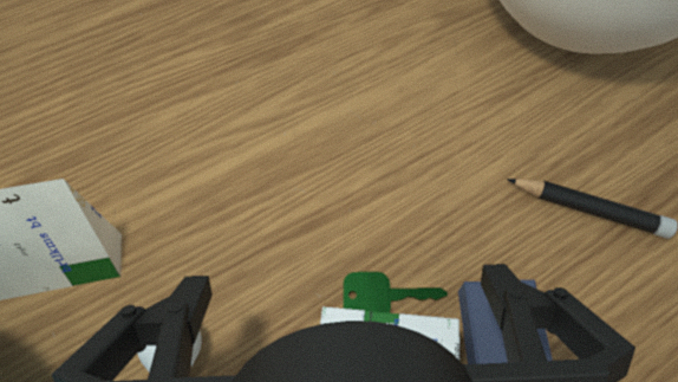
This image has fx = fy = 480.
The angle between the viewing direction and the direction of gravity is 29°.
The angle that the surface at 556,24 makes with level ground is 66°.
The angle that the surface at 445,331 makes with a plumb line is 90°.
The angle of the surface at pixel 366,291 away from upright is 90°.
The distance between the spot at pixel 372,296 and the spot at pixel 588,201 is 5.0 inches.
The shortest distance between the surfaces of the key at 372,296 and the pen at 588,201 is 2.9 inches.
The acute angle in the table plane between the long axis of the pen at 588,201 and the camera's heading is 67°.
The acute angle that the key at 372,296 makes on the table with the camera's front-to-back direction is 88°.
